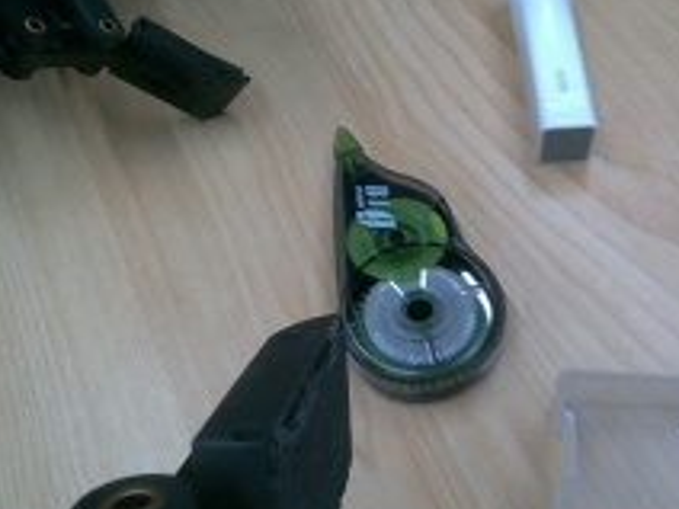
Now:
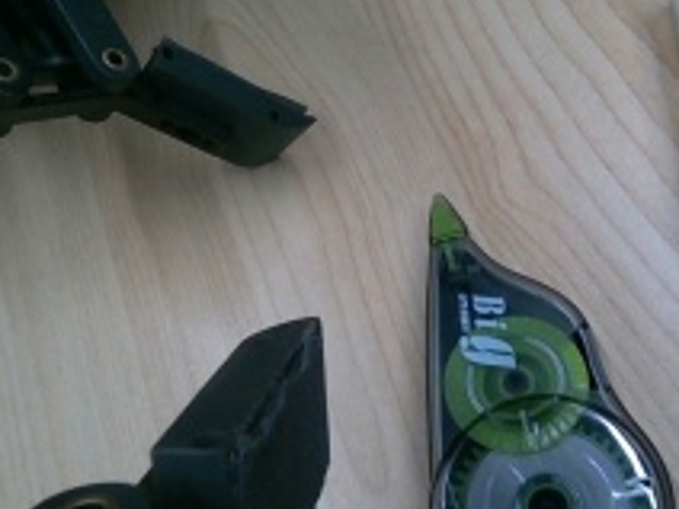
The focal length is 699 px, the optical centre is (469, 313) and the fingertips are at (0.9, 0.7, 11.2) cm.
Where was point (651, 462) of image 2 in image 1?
[490, 283]
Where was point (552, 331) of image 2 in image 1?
[421, 205]
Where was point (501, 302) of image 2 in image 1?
[385, 188]
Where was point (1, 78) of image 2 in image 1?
[34, 30]
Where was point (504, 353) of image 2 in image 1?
[388, 219]
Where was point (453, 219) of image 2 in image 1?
[351, 141]
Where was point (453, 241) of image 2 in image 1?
[351, 155]
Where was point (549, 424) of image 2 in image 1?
[420, 261]
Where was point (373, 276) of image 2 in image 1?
[296, 189]
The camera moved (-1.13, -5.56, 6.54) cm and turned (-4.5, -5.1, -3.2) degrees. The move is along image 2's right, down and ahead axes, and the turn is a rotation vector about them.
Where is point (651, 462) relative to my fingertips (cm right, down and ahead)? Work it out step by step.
In image 1: (490, 283)
Lens distortion: small
With the camera's turn undone = (490, 283) rotated by (4.5, 5.1, 3.2) degrees = (556, 230)
Parallax in y = 230 − 462 = -232 px
Pixels from centre = 230 − 313 = -83 px
Depth = (focal length × move down − pixels from centre × move ahead) / parallax = (699 × (-5.56) − (-83) × 6.54) / (-232) = (-3886.44 − (-542.82)) / (-232) = -3343.62 / (-232) = 14.4 cm
Right of the camera = (x − centre x) × depth / focal length = (651 − 469) × 14.4 / 699 = 3.7 cm
Down from the camera = (y − centre y) × depth / focal length = (462 − 313) × 14.4 / 699 = 3.1 cm
From the fingertips = (right, down, depth) − fingertips = (3.7, 3.1, 14.4) − (0.9, 0.7, 11.2) = (2.8, 2.4, 3.2) cm
Is that point where the fingertips would close? no
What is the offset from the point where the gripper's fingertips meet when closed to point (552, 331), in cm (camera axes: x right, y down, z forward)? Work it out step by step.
In image 1: (421, 205)
Lens distortion: small
With the camera's turn undone = (421, 205) rotated by (4.5, 5.1, 3.2) degrees = (491, 147)
Parallax in y = 147 − 331 = -184 px
Pixels from centre = 147 − 313 = -166 px
Depth = (focal length × move down − pixels from centre × move ahead) / parallax = (699 × (-5.56) − (-166) × 6.54) / (-184) = (-3886.44 − (-1085.64)) / (-184) = -2800.8 / (-184) = 15.2 cm
Right of the camera = (x − centre x) × depth / focal length = (552 − 469) × 15.2 / 699 = 1.8 cm
Down from the camera = (y − centre y) × depth / focal length = (331 − 313) × 15.2 / 699 = 0.4 cm
From the fingertips = (right, down, depth) − fingertips = (1.8, 0.4, 15.2) − (0.9, 0.7, 11.2) = (0.9, -0.3, 4.0) cm
Is that point where the fingertips would close? no
